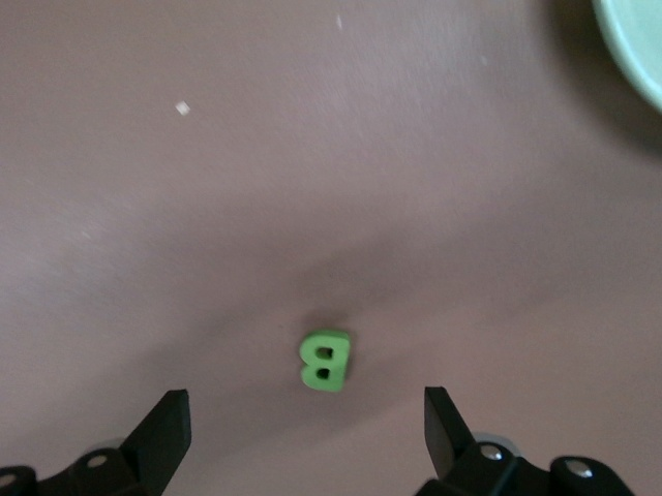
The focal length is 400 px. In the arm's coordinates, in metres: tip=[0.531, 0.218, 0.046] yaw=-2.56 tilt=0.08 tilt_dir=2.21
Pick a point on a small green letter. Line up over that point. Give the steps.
Small green letter: pixel (325, 346)
Where the gripper would land: (311, 348)
Offset right in the picture ≈ 0.006 m
Offset up in the picture ≈ 0.001 m
Picture right, in the arm's axes = (cos(yaw), sin(yaw)) = (cos(-2.56), sin(-2.56)) = (-0.836, -0.549)
Picture up, in the arm's axes = (-sin(yaw), cos(yaw)) = (0.549, -0.836)
Move = offset right × picture right + offset up × picture up = 0.006 × (-0.836, -0.549) + 0.001 × (0.549, -0.836) = (-0.004, -0.004) m
Goal = tip + move = (0.531, 0.218) + (-0.004, -0.004) = (0.527, 0.214) m
Length of the move = √((-0.004)² + (-0.004)²) = 0.006 m
Lined up to begin with (within 0.02 m)? 0.006 < 0.02, so yes
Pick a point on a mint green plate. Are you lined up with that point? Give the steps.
Mint green plate: pixel (631, 23)
Where the gripper would land: (311, 348)
Offset right in the picture ≈ 0.144 m
Offset up in the picture ≈ 0.152 m
Picture right, in the arm's axes = (cos(yaw), sin(yaw)) = (cos(-2.56), sin(-2.56)) = (-0.836, -0.549)
Picture up, in the arm's axes = (-sin(yaw), cos(yaw)) = (0.549, -0.836)
Move = offset right × picture right + offset up × picture up = 0.144 × (-0.836, -0.549) + 0.152 × (0.549, -0.836) = (-0.037, -0.206) m
Goal = tip + move = (0.531, 0.218) + (-0.037, -0.206) = (0.494, 0.012) m
Length of the move = √((-0.037)² + (-0.206)²) = 0.209 m
Lined up (within 0.02 m)? 0.209 ≥ 0.02, so no
